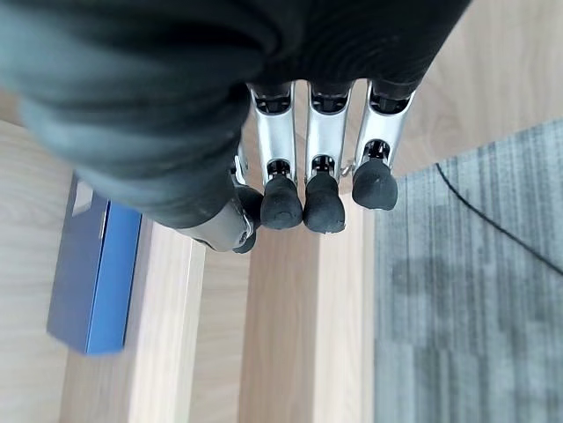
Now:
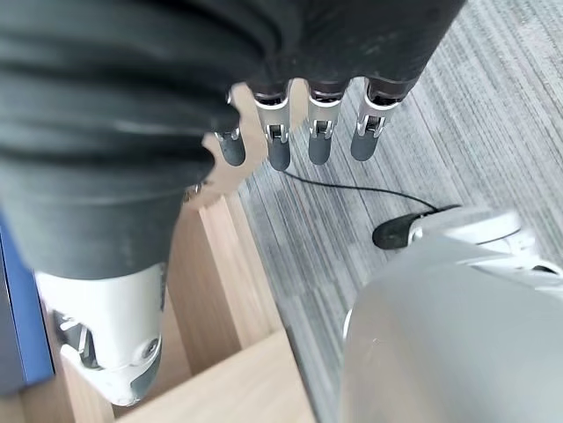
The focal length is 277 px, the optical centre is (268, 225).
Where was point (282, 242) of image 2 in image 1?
[416, 271]
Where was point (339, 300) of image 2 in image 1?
[477, 384]
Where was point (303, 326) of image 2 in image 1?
[404, 387]
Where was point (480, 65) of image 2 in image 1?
out of view
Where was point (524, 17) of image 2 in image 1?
out of view
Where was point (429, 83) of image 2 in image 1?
out of view
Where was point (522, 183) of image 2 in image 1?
out of view
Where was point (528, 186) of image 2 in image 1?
out of view
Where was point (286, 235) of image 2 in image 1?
[426, 265]
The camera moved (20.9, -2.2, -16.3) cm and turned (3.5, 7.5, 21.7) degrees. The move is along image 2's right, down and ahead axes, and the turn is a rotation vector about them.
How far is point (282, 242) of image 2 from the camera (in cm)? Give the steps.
Same point in image 1: (416, 271)
Lens distortion: small
Without the rotation = (416, 271) rotated by (-3.5, -7.5, -21.7) degrees = (383, 236)
Disparity in x = 383 − 282 = 101 px
Pixels from centre = 383 − 268 = 115 px
Depth = (focal length × move right − pixels from centre × move ahead) ÷ disparity = (277 × 20.9 − 115 × (-16.3)) ÷ 101 = (5789.3 − (-1874.5)) ÷ 101 = 7663.8 ÷ 101 = 75.9 cm
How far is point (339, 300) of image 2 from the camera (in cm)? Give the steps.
Same point in image 1: (477, 384)
Lens distortion: small
Without the rotation = (477, 384) rotated by (-3.5, -7.5, -21.7) degrees = (472, 313)
Disparity in x = 472 − 339 = 133 px
Pixels from centre = 472 − 268 = 204 px
Depth = (focal length × move right − pixels from centre × move ahead) ÷ disparity = (277 × 20.9 − 204 × (-16.3)) ÷ 133 = (5789.3 − (-3325.2)) ÷ 133 = 9114.5 ÷ 133 = 68.5 cm
